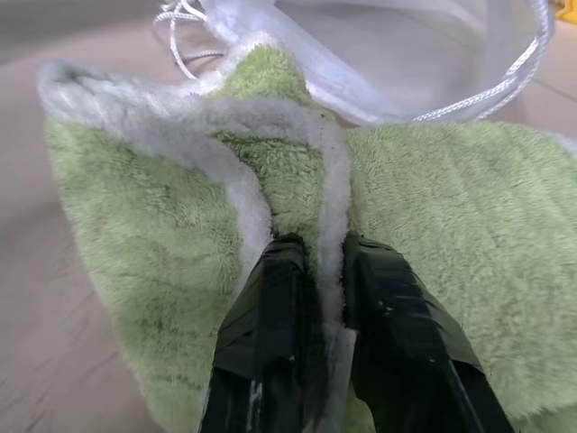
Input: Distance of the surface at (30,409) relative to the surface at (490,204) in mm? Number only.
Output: 139
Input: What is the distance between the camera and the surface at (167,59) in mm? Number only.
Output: 202
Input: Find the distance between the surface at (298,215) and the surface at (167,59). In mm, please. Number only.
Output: 161
